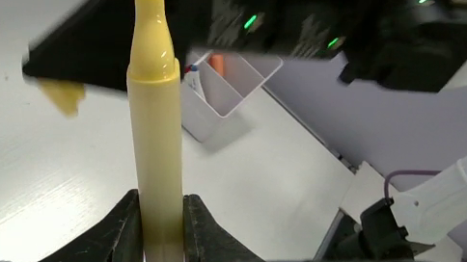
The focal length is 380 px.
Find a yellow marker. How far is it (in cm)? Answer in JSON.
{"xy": [153, 75], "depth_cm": 10.0}
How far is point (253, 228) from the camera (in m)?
0.576
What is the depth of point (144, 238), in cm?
9.6
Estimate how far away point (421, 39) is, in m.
0.231
